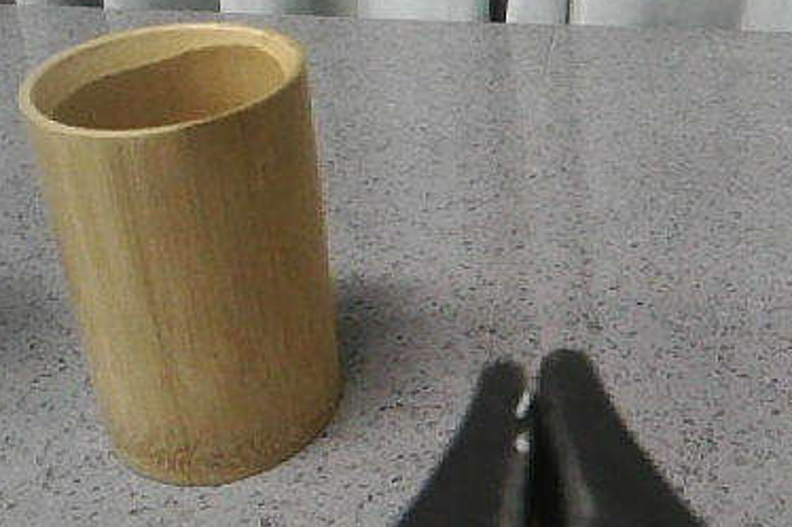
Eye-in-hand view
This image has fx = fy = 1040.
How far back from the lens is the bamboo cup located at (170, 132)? around 27.7 centimetres
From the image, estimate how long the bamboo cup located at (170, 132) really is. around 14.8 centimetres
